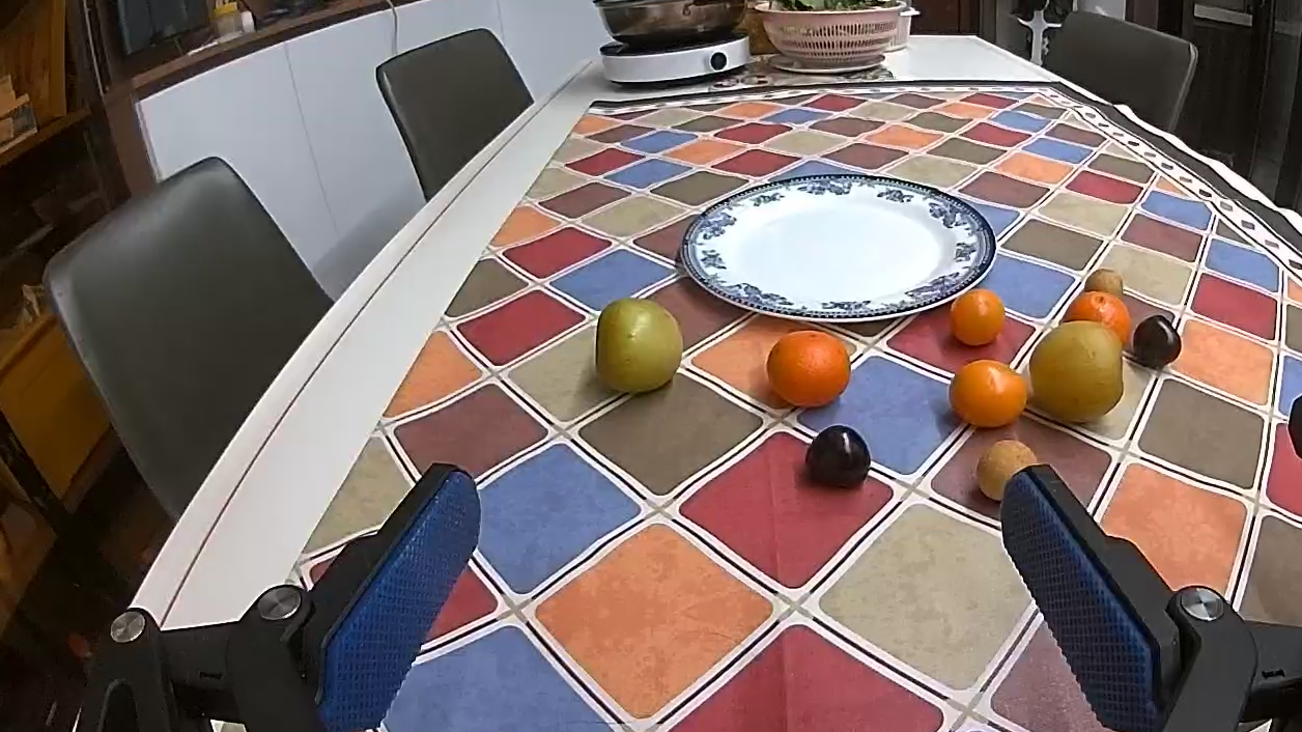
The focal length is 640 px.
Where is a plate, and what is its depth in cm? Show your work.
Position in the image: (819, 246)
Edges: (681, 247), (995, 247)
Apparent size = 995 − 681 = 314 px
Real size ≈ 21.5 cm
Depth = focal length × real size / apparent size = 640 × 21.5 / 314 = 43.8 cm
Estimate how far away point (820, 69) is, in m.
0.954
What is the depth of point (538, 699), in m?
0.181
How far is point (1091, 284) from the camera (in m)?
0.345
